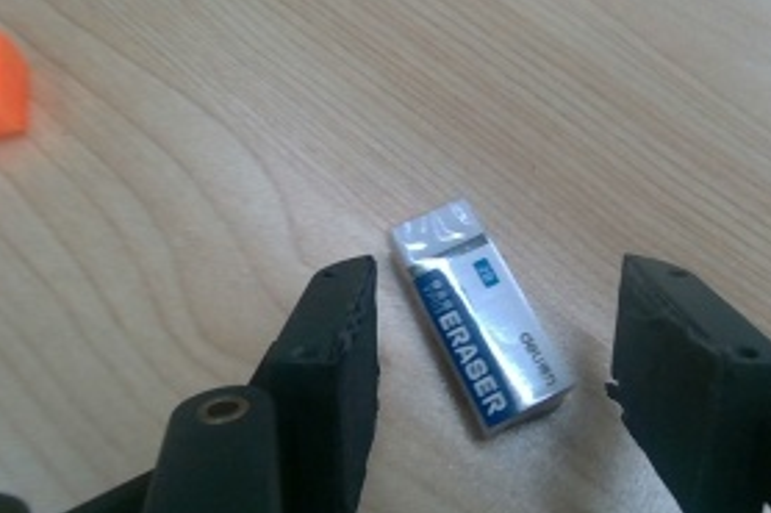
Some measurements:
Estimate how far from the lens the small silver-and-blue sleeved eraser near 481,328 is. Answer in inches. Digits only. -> 4.4
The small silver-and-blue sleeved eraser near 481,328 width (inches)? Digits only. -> 0.7
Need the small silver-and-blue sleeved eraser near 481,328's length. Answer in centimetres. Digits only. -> 4.4
